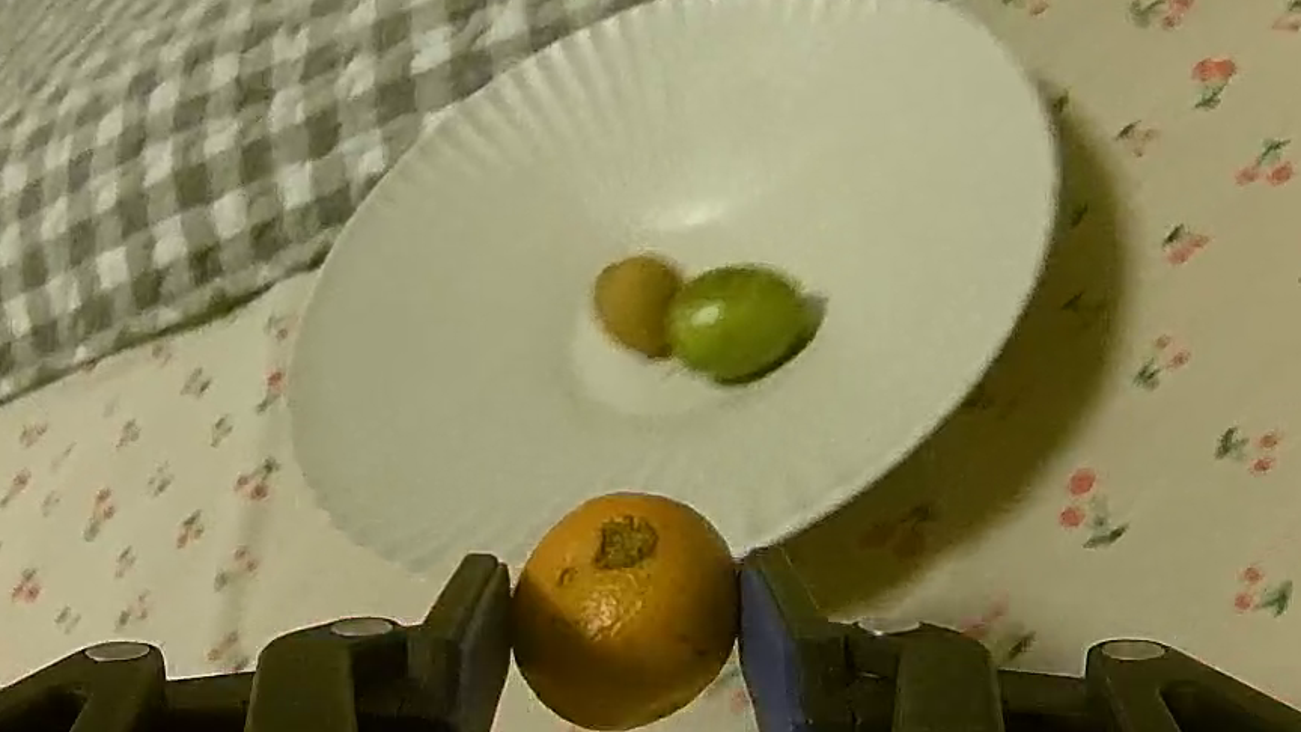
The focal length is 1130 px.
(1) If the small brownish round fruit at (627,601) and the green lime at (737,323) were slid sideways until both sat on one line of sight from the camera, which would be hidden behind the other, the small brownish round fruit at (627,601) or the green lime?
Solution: The green lime.
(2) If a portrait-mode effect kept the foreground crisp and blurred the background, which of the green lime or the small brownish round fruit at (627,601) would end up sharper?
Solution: The small brownish round fruit.
